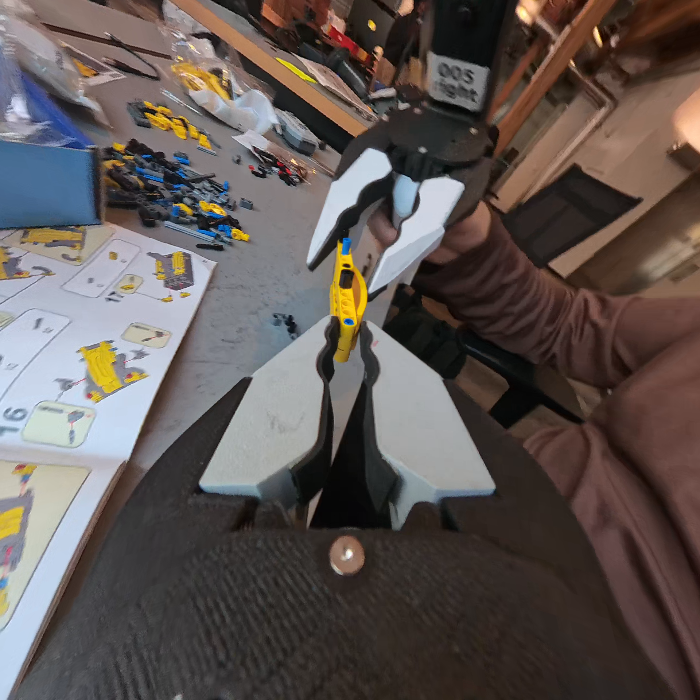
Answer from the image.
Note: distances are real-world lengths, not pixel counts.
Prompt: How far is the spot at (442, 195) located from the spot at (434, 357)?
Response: 0.821 m.

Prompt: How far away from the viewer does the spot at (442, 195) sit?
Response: 0.185 m.

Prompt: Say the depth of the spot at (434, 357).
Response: 0.968 m.

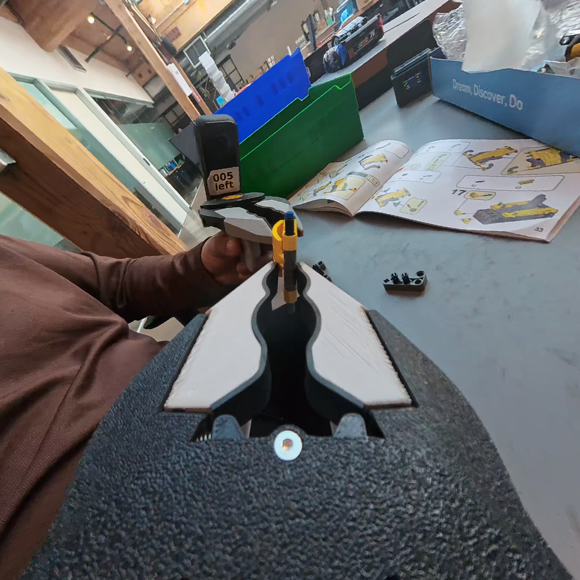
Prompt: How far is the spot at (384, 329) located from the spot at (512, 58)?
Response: 0.307 m.

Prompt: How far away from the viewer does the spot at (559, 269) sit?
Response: 0.149 m.

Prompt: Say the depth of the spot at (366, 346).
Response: 0.081 m.

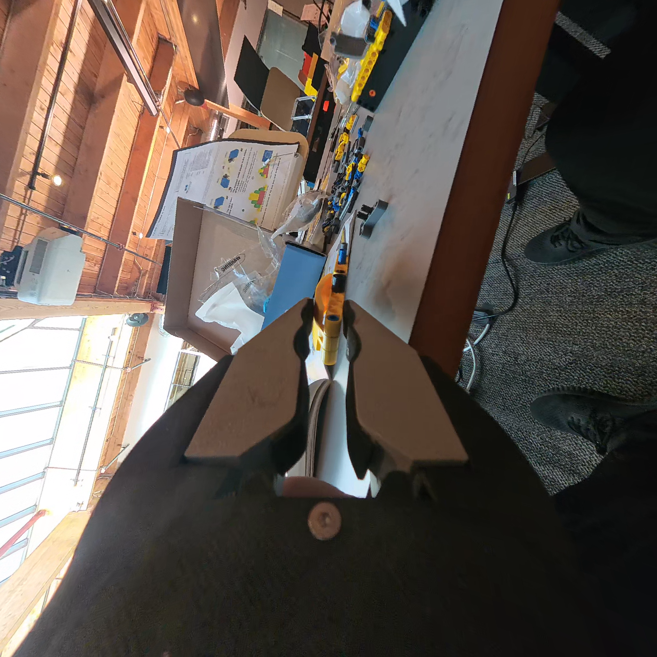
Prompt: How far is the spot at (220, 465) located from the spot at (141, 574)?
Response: 0.021 m.

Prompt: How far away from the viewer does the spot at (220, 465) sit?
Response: 0.063 m.

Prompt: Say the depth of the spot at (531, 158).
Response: 0.927 m.

